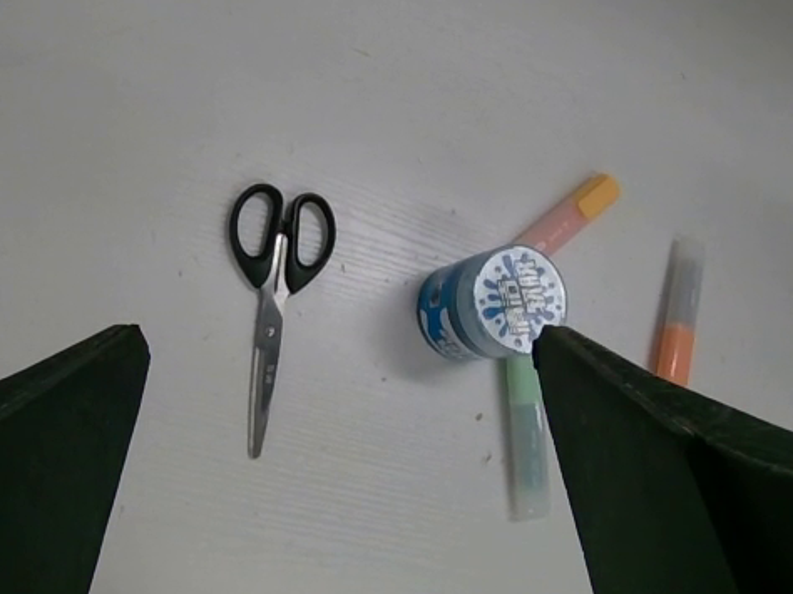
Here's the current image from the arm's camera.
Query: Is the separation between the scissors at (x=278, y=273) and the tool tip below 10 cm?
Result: no
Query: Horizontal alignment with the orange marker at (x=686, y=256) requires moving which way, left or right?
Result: right
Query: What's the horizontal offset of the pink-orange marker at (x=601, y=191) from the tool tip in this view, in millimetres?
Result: right: 177 mm
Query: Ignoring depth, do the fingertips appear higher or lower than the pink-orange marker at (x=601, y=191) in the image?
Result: lower
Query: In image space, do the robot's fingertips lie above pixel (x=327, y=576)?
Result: yes
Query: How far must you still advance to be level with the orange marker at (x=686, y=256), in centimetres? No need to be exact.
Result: 24 cm
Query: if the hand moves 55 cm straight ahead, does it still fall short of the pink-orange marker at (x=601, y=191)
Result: no
